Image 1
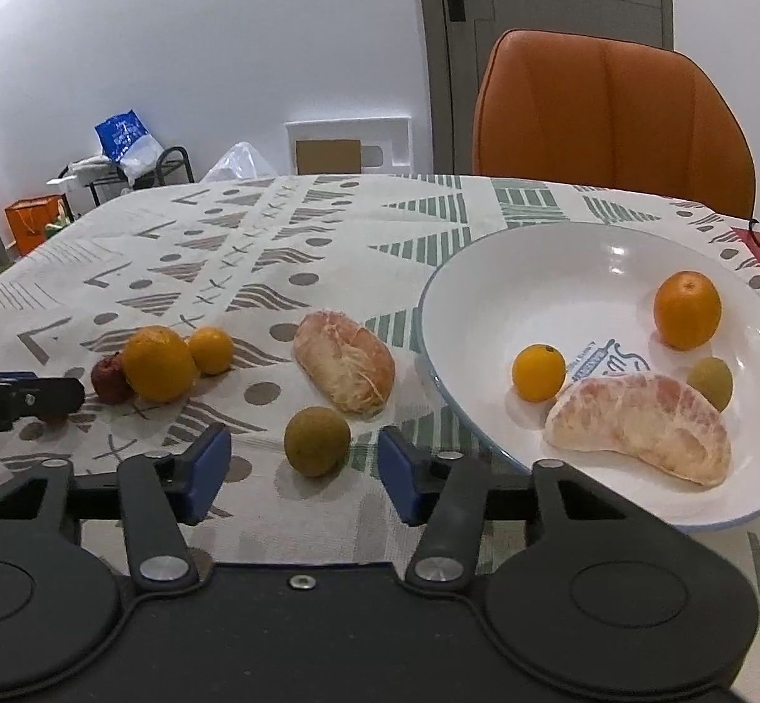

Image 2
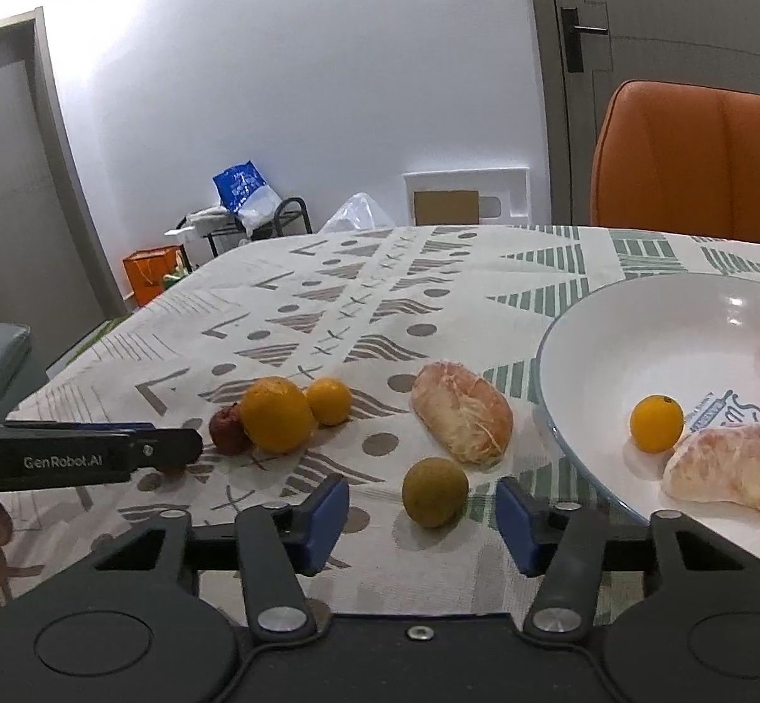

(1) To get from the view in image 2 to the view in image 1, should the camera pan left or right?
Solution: Right.
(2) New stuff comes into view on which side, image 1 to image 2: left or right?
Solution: Left.
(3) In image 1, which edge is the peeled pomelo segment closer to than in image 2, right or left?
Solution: Left.
